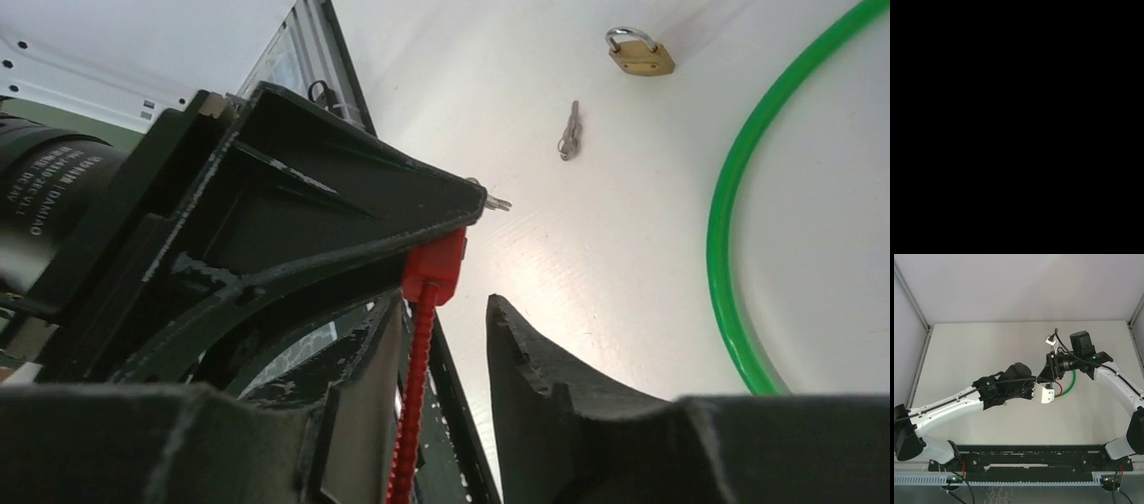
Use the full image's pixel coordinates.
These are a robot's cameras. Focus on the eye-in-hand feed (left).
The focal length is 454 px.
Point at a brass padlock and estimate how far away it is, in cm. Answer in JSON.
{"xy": [642, 55], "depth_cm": 30.7}
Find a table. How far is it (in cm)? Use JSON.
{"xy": [587, 263], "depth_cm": 34.4}
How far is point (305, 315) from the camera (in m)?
0.170
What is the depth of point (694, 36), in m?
0.312
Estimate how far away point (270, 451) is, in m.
0.041
